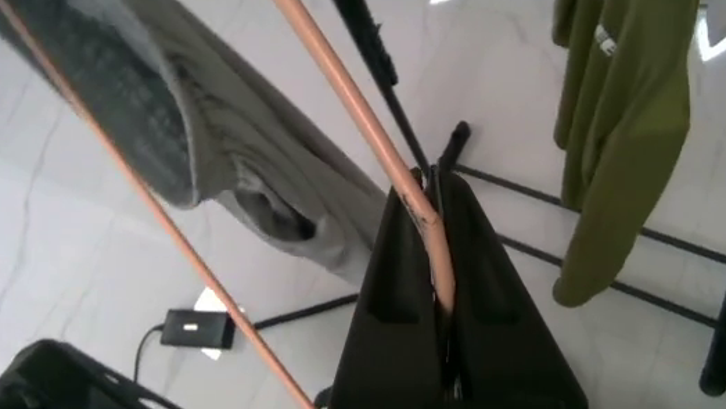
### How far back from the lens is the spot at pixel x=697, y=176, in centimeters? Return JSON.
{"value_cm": 101.3}

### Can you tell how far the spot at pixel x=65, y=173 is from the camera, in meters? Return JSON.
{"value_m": 1.688}

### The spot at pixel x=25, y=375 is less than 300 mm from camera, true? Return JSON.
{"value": false}

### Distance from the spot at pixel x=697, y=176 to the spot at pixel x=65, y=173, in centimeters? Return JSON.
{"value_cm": 199.7}

